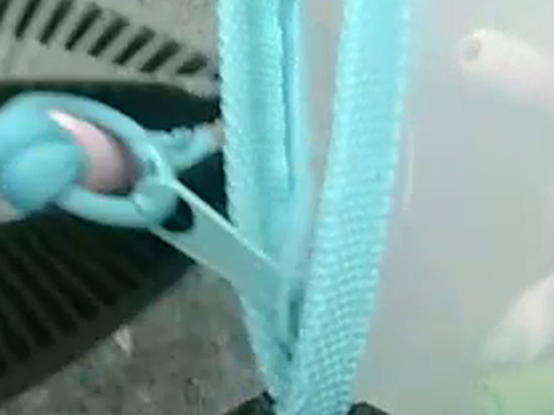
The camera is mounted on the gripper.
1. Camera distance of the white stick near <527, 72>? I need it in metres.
0.254 metres
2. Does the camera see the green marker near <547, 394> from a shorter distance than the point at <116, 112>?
no
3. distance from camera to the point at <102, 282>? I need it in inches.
4.9 inches
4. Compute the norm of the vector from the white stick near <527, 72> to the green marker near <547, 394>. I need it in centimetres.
9.1 centimetres
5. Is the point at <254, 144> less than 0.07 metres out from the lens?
no
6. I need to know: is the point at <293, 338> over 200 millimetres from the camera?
no
